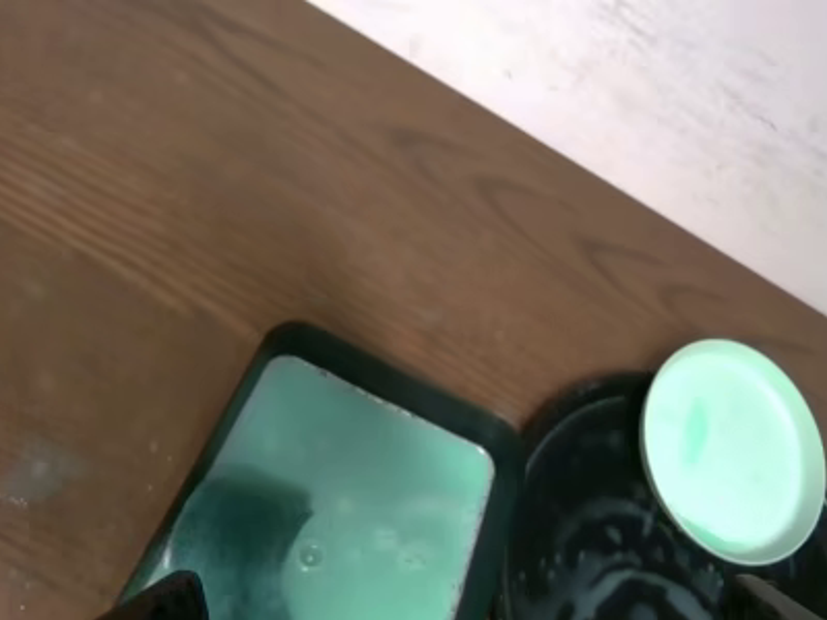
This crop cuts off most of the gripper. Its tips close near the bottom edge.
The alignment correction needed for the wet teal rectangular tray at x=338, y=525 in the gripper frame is 76 mm left and 191 mm down.
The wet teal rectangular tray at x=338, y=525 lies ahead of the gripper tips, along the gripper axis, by 255 mm.
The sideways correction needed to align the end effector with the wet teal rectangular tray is 76 mm left.
